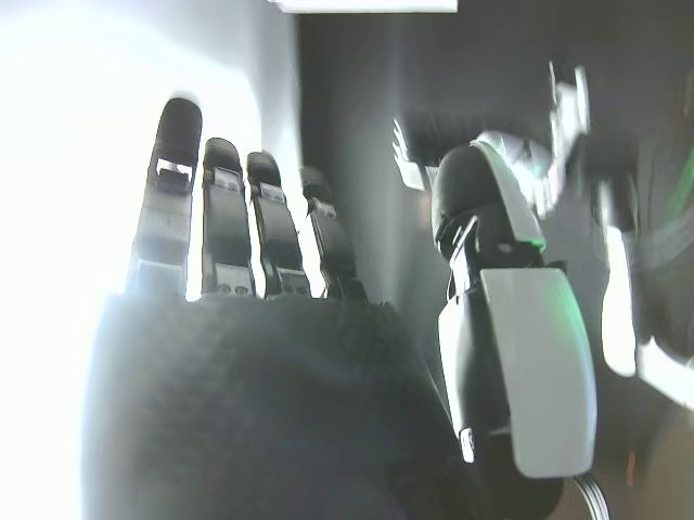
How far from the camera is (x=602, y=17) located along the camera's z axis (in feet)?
2.056

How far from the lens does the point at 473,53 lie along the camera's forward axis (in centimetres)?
67.1

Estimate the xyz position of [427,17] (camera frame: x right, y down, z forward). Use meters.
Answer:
(0.129, -0.498, 0.658)

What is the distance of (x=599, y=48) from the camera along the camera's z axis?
643 millimetres

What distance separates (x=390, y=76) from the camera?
69.9 centimetres

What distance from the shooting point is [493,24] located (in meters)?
0.651

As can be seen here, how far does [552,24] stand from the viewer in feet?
2.106

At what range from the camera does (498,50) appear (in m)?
0.665

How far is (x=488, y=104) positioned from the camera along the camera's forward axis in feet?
2.306

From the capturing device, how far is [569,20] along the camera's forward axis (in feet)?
2.085

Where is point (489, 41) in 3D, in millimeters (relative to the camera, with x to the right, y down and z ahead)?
(245, -456, 661)
